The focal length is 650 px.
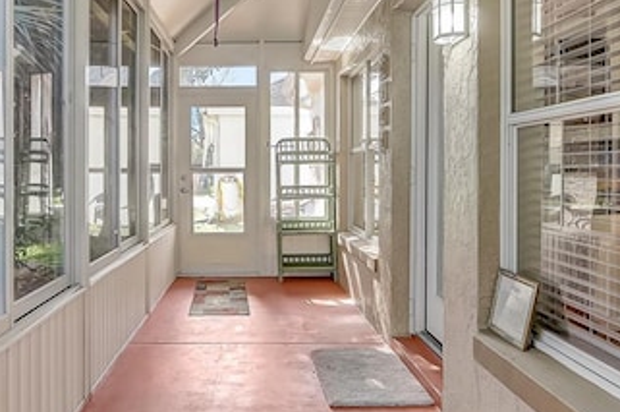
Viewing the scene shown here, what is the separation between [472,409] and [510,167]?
3.44ft

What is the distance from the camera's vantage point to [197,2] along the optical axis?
6.12 metres

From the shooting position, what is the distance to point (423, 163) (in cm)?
450

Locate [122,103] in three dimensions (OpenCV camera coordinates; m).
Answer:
(-1.41, -0.77, 4.68)

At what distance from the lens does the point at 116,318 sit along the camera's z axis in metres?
4.12

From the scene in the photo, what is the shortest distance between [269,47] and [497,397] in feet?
17.4

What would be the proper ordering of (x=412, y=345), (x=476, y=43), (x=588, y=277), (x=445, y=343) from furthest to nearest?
(x=412, y=345), (x=445, y=343), (x=476, y=43), (x=588, y=277)

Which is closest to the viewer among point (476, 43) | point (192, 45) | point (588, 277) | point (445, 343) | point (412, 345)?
point (588, 277)

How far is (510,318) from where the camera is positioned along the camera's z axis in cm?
265

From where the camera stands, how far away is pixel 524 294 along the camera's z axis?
2.58 m

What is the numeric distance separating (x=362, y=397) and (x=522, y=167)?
155 centimetres

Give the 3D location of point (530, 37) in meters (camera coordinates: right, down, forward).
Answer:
(0.85, -0.67, 2.61)

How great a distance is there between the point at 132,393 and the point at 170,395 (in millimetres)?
211

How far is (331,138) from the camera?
23.8 ft

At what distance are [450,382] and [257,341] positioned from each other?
5.83ft

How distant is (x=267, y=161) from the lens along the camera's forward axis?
23.9ft

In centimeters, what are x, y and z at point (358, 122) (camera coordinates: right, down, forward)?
(47, -84, 655)

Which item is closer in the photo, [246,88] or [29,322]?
[29,322]

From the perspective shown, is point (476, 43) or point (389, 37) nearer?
point (476, 43)

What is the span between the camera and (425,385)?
12.2ft

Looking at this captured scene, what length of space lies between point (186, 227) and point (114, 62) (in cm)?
322

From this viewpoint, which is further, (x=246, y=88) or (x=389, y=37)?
(x=246, y=88)

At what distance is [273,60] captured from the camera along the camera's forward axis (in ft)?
23.7
